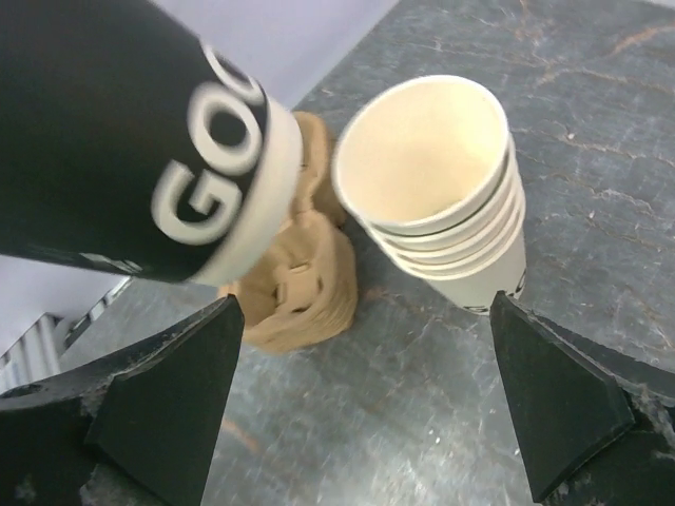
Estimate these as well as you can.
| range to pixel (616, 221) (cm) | 33 |
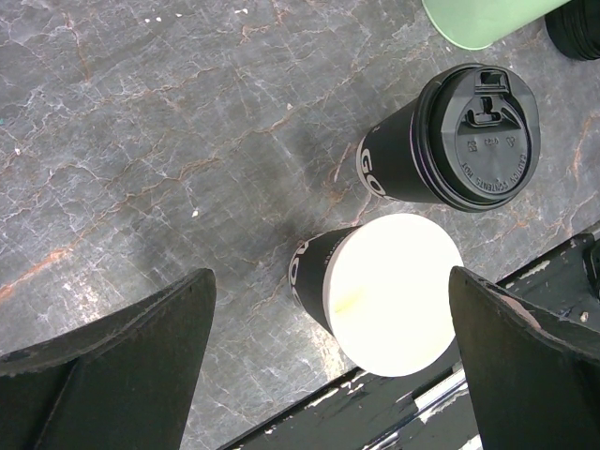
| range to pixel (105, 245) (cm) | 27 |
